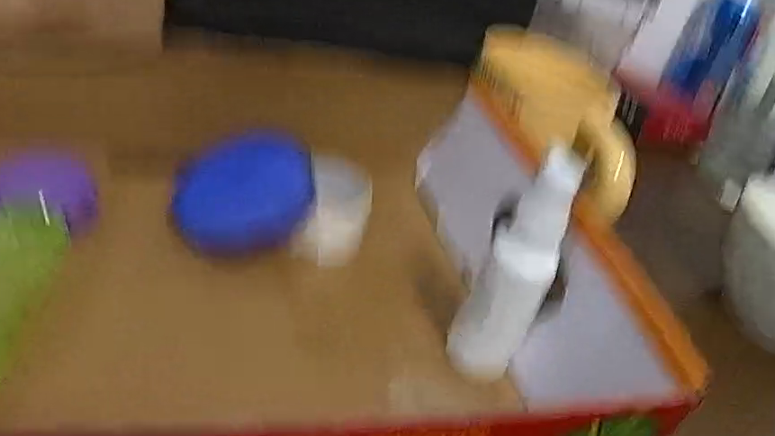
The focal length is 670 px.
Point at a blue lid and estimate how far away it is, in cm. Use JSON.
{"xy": [240, 199], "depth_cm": 29.2}
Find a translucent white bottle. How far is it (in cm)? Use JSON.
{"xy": [500, 309], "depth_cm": 27.1}
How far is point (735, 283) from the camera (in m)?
0.389
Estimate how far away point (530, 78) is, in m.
0.391
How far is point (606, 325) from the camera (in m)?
0.257
